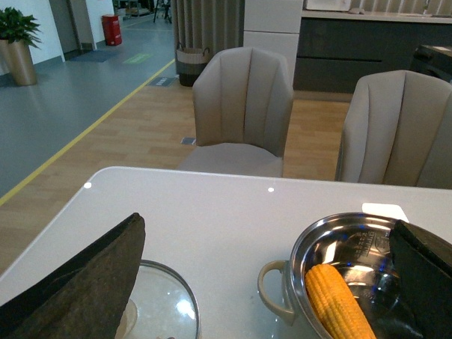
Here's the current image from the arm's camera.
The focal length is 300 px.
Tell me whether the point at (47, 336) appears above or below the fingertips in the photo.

below

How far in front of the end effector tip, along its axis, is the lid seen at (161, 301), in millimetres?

210 mm

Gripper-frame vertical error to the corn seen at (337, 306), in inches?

9.5 in down

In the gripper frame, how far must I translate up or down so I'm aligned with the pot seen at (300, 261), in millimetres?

223 mm down

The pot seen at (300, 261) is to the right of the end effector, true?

yes

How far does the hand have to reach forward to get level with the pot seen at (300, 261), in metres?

0.184 m

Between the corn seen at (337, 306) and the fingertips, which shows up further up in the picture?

the fingertips

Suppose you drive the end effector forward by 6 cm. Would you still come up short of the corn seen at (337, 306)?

yes

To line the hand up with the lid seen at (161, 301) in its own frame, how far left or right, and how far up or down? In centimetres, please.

12.6 cm to the left, then 33.8 cm down

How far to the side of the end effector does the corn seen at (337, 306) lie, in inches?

4.1 in to the right

